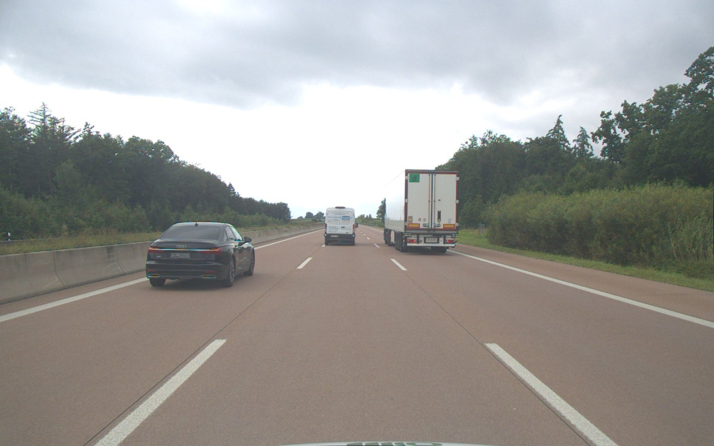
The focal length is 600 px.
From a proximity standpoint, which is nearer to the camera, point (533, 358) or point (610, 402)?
point (610, 402)

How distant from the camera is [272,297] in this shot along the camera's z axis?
12.1m

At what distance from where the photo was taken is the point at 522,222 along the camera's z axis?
140 ft

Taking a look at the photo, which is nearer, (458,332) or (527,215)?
(458,332)

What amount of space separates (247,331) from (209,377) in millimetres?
2516

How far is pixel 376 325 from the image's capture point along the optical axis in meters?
9.01

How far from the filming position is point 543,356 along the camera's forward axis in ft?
22.9

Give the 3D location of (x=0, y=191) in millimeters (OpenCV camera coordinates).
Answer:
(-43186, -3191, 71527)

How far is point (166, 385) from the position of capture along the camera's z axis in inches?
222

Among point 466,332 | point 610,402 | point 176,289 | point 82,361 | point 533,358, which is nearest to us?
point 610,402

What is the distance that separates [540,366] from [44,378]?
16.5 ft

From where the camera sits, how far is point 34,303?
36.4ft

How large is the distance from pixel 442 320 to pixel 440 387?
3863 mm

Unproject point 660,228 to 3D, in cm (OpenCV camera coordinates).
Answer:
(1270, 34, 2565)

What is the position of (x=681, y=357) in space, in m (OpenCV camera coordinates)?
(3.73, 1.54, 7.04)

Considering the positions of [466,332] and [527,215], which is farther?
[527,215]

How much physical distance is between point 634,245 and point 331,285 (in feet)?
59.5

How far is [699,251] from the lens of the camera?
23.1 meters

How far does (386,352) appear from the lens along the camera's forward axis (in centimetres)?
724

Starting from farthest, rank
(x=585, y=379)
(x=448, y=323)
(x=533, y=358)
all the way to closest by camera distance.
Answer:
(x=448, y=323), (x=533, y=358), (x=585, y=379)

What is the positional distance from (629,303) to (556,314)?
2402mm

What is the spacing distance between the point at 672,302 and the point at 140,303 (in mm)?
10307

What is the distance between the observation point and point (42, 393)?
211 inches
